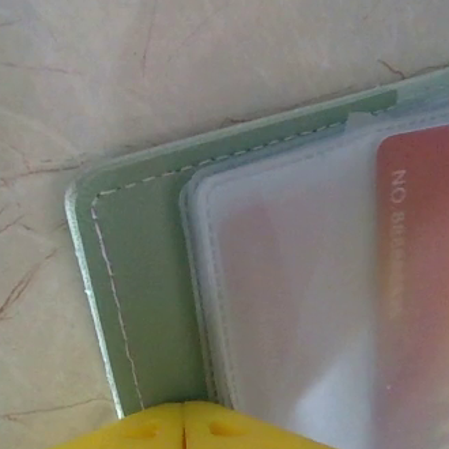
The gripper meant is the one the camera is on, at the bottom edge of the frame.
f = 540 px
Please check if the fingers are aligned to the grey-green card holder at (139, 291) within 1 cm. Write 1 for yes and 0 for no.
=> 0
